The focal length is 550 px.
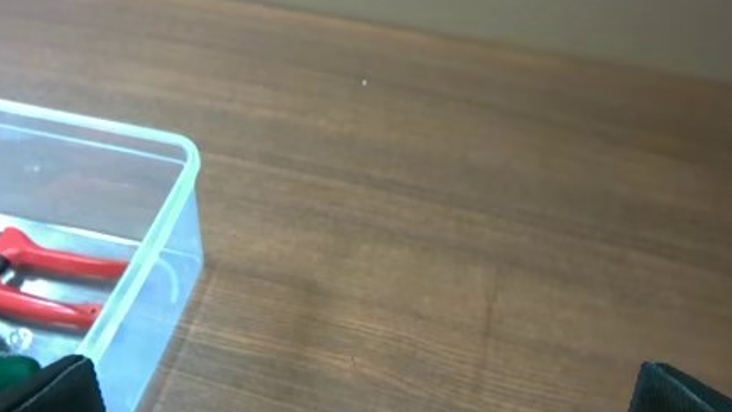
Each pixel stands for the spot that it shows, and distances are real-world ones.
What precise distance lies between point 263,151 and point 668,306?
0.31 meters

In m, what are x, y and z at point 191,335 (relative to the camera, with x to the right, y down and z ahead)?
(-0.104, 0.077, 0.330)

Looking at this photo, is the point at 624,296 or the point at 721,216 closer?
the point at 624,296

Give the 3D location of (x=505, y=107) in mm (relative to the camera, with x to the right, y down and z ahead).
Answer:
(127, -91, 498)

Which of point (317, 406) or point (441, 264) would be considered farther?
point (441, 264)

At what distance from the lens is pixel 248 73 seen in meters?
0.50

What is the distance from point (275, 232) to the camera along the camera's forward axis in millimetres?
385

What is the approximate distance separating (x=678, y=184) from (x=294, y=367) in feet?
1.12

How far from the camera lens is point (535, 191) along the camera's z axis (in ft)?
1.41

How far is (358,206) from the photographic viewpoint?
1.332 feet

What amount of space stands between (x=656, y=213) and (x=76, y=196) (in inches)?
16.43

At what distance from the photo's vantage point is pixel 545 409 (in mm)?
315

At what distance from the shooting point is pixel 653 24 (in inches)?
20.70

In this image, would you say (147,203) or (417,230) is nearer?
(147,203)

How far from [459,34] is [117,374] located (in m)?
0.47

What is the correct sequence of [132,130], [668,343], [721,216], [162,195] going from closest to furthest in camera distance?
1. [132,130]
2. [162,195]
3. [668,343]
4. [721,216]

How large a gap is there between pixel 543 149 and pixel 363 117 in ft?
0.51

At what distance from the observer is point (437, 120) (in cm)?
47.9

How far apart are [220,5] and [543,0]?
1.105ft

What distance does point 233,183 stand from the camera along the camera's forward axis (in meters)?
0.41

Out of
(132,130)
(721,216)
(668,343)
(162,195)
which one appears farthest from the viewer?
(721,216)

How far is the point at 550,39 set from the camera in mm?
559

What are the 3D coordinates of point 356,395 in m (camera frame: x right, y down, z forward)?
(-0.005, 0.107, 0.313)
